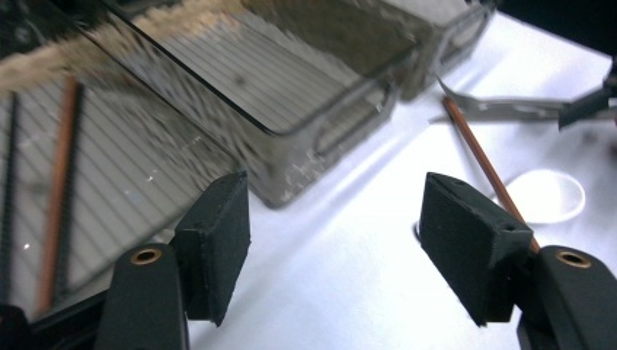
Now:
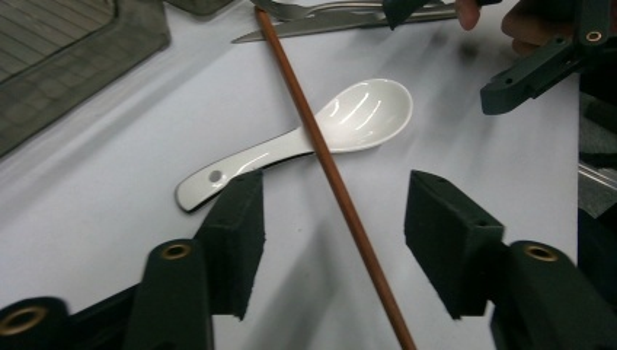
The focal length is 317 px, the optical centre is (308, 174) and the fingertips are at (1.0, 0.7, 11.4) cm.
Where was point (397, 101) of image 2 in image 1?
[569, 192]
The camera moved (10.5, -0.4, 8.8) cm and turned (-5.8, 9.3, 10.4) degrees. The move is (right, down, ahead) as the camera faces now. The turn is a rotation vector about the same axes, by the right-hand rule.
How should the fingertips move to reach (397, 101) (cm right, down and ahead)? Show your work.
Match in image 1: (569, 192)
Lens distortion: small
Corrected for the turn = (569, 192) rotated by (5.8, -9.3, -10.4) degrees = (490, 122)
Shift in x = 490 - 397 = 93 px
Pixels from centre = 490 - 308 = 182 px
Depth = (focal length * move right - pixels from centre * move ahead) / shift = (317 * 10.5 - 182 * 8.8) / 93 = (3328.5 - 1601.6) / 93 = 1726.9 / 93 = 18.6 cm
Right of the camera = (x - centre x) * depth / focal length = (397 - 308) * 18.6 / 317 = 5.2 cm
Down from the camera = (y - centre y) * depth / focal length = (101 - 174) * 18.6 / 317 = -4.3 cm
From the fingertips = (right, down, depth) - fingertips = (5.2, -4.3, 18.6) - (1.0, 0.7, 11.4) = (4.2, -5.0, 7.2) cm
Between the fingers? no
